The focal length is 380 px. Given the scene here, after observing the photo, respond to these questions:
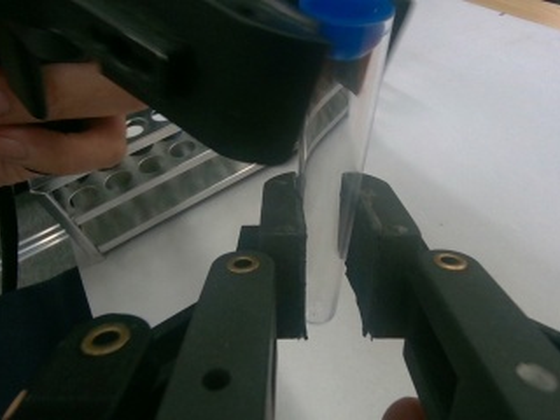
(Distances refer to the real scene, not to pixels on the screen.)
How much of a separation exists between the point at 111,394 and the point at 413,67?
15.41 inches

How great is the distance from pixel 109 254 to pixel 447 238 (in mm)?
224

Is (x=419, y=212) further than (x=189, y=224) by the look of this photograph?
No

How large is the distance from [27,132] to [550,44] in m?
0.443

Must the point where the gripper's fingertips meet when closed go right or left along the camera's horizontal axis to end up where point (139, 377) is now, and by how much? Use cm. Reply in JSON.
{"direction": "left", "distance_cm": 3.3}

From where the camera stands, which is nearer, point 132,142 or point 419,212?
point 132,142

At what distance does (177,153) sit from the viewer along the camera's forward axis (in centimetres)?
26.0

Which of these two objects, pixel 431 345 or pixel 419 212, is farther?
pixel 419 212

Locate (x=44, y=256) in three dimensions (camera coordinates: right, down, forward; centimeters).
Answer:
(-67.0, 13.2, 110.6)

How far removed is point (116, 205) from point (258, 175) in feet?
0.343

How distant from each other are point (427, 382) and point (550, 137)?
11.32 inches

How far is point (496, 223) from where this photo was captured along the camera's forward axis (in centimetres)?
23.6

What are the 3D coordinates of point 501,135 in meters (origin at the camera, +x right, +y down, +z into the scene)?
(0.172, -0.058, 0.287)

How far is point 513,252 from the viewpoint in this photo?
8.67 inches

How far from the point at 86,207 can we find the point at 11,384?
111mm

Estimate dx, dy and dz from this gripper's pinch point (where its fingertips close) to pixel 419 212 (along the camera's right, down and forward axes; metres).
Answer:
(0.080, -0.005, 0.139)

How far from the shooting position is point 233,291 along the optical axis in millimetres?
63

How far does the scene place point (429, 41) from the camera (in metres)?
0.399

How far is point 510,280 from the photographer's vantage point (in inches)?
8.22

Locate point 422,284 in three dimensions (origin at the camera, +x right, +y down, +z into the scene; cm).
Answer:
(2.7, 1.4, 7.0)

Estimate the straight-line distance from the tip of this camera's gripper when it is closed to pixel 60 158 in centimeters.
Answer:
9.8

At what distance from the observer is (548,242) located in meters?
0.221

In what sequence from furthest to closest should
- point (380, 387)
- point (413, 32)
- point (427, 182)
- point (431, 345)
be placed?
point (413, 32) > point (427, 182) > point (380, 387) > point (431, 345)

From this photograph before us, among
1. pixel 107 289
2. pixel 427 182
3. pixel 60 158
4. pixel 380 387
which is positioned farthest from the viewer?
pixel 427 182

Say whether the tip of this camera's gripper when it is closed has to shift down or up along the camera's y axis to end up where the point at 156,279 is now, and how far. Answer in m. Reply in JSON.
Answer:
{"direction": "down", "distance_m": 0.038}

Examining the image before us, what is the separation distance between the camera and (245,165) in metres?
0.284

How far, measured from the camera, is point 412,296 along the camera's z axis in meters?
0.078
